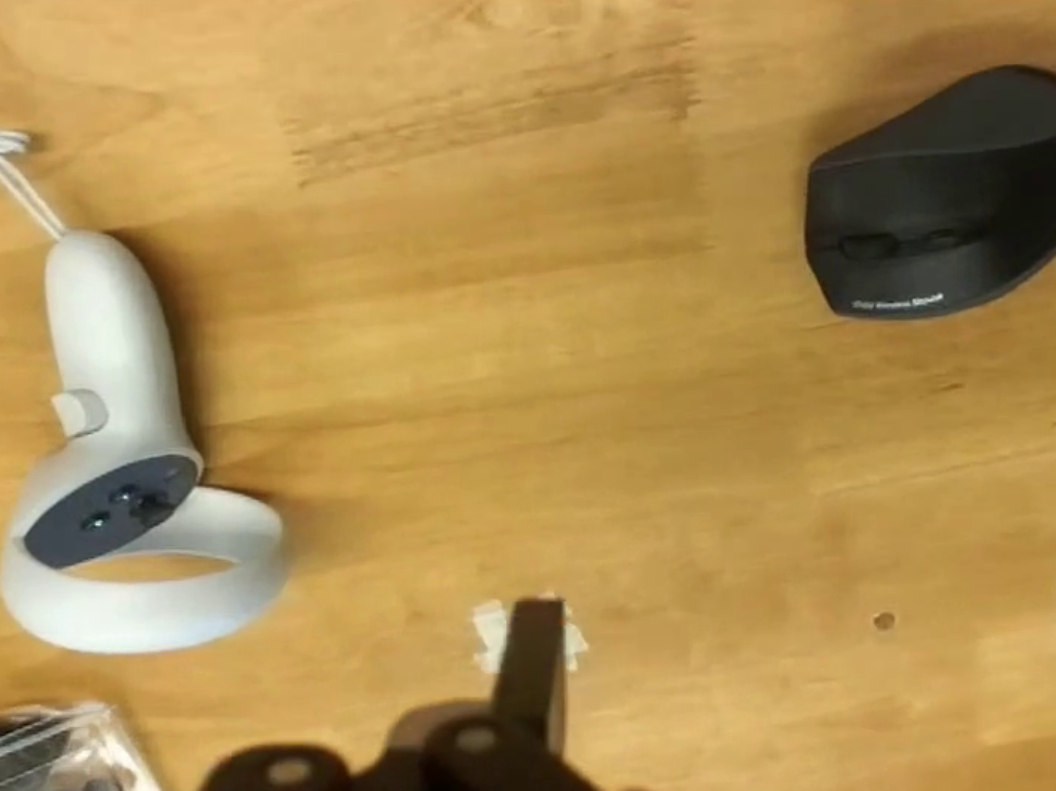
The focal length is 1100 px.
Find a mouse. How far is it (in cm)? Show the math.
Location: (955, 194)
Opposite edges: (914, 107), (1012, 290)
Size in pixels = √((1012 − 914)² + (290 − 107)²) = 208 px
Physical size ≈ 6.7 cm
Distance from the camera = focal length × physical size ÷ size in pixels = 1100 × 6.7 ÷ 208 = 35.4 cm
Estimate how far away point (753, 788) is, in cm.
53.5
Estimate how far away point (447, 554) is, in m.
0.46
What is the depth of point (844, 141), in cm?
37.0
